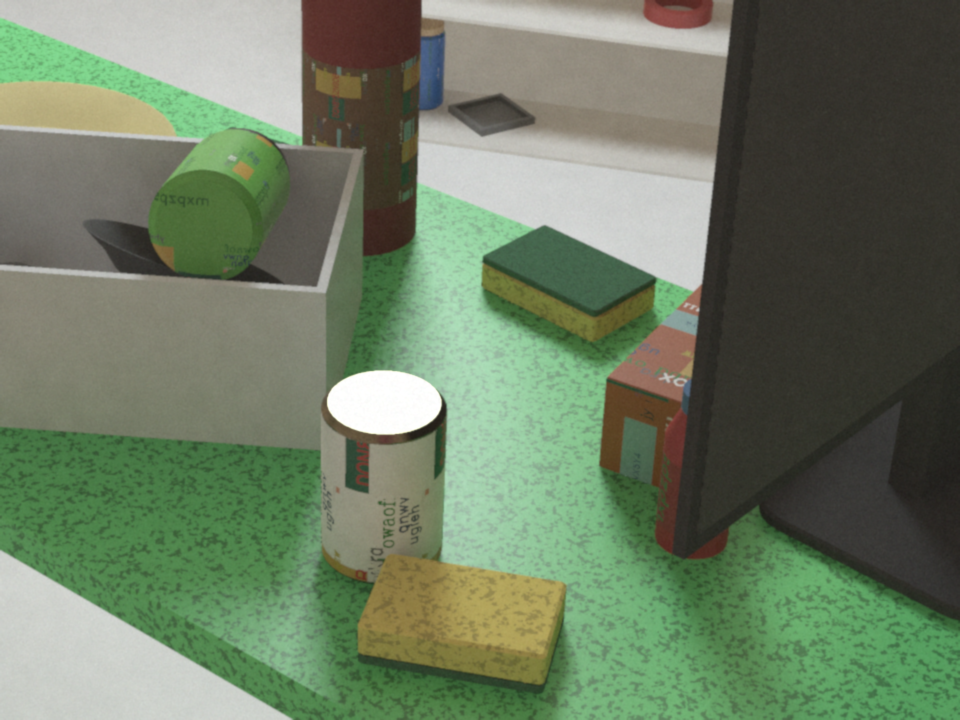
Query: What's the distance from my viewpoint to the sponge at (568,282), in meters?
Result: ~1.52 m
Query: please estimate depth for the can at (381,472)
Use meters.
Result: ~1.21 m
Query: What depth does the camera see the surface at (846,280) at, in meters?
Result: ~1.10 m
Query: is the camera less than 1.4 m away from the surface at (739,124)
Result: Yes
